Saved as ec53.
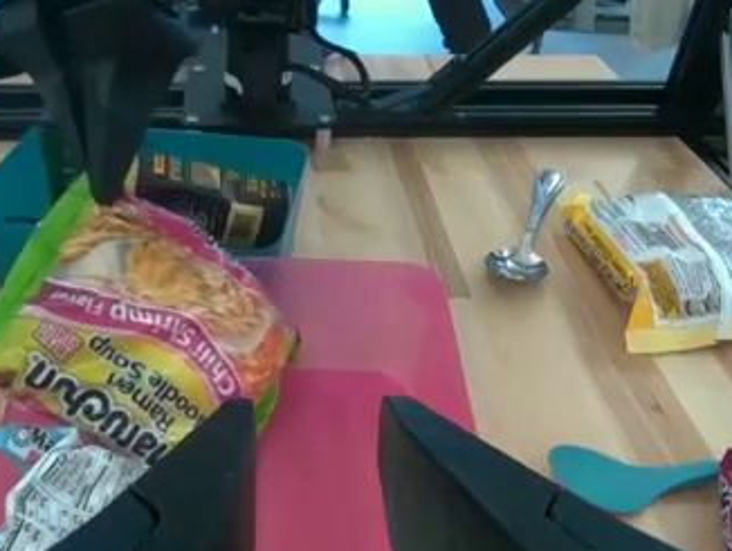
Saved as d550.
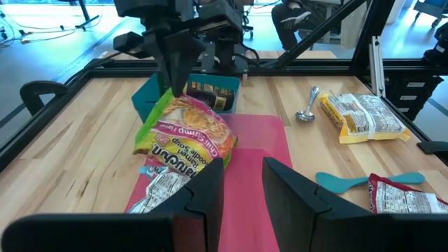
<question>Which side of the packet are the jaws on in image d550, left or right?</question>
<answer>Left.</answer>
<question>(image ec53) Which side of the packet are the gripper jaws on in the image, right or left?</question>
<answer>Left.</answer>
